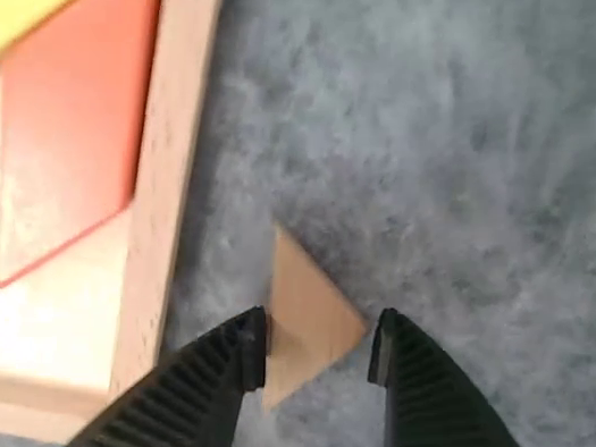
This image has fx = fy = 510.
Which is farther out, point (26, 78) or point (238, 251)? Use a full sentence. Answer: Comparing how far point (26, 78) and point (238, 251) are from the camera, the farther is point (238, 251).
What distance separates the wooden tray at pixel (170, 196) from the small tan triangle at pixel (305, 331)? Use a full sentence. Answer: The 3D distance between the wooden tray at pixel (170, 196) and the small tan triangle at pixel (305, 331) comes to 45 mm.
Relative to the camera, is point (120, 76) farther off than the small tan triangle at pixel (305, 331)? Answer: No.
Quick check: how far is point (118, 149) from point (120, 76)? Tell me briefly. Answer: The distance from point (118, 149) to point (120, 76) is 14 mm.
